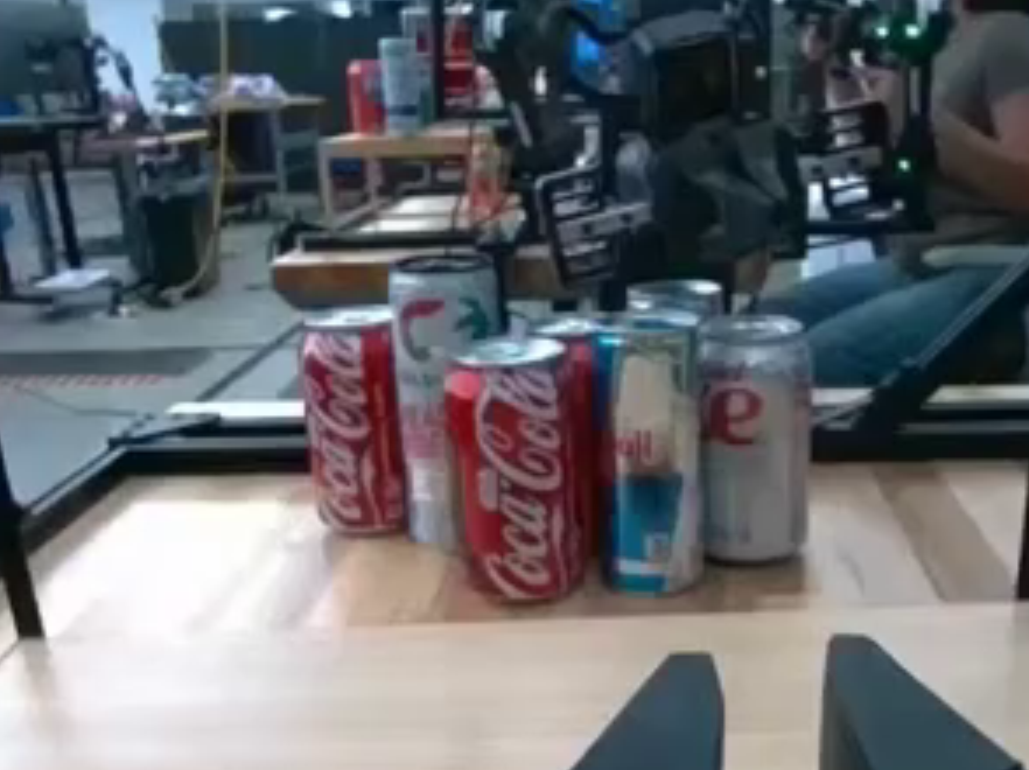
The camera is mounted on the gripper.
Since the red can near column 351, row 411 won't move, the silver-and-white aluminium drink can near column 757, row 365 must go to the left in the image to meet it.
Shifting the silver can near column 656, row 295 onto where the silver-and-white aluminium drink can near column 757, row 365 is means going, along the camera's axes, 49 mm right, 43 mm down and 42 mm back.
For the silver can near column 656, row 295 versus the red can near column 351, row 411 in the camera frame, the vertical direction is up.
